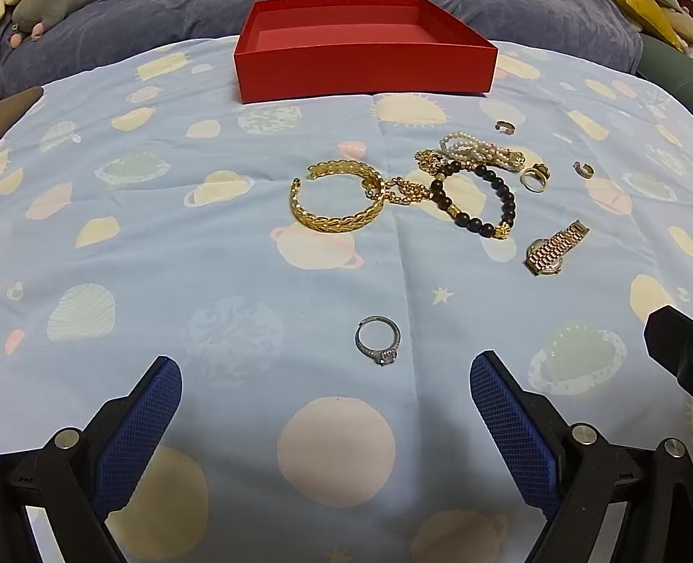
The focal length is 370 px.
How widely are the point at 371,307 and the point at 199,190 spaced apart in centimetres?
13.8

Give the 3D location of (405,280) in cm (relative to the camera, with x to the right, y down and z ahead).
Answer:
(3.0, 0.0, 18.8)

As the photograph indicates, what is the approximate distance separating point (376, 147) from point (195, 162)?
0.432ft

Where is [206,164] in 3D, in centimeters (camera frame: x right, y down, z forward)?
(-9.9, -8.2, 24.0)

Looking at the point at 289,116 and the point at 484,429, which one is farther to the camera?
the point at 289,116

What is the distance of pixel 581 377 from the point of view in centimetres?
15.6

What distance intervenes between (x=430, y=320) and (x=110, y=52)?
3.370 ft

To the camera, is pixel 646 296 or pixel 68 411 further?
pixel 646 296

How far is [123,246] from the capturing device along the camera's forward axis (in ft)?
0.639

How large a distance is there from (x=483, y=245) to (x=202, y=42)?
452mm

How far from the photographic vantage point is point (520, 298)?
0.599ft

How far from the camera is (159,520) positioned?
4.46 inches

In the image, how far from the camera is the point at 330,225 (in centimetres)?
20.8

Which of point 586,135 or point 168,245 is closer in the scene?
point 168,245

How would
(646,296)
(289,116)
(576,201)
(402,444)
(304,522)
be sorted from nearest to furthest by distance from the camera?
(304,522), (402,444), (646,296), (576,201), (289,116)

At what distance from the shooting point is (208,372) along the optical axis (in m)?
0.155

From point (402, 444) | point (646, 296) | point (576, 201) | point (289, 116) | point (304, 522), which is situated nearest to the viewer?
point (304, 522)

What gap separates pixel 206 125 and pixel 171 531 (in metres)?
0.286

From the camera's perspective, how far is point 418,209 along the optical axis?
0.719 ft

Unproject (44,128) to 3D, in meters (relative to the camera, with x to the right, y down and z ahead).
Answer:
(-0.341, -0.168, 0.287)

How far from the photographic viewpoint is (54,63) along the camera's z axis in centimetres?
65.0

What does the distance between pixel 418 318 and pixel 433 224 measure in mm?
65

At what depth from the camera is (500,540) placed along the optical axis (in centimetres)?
11.3
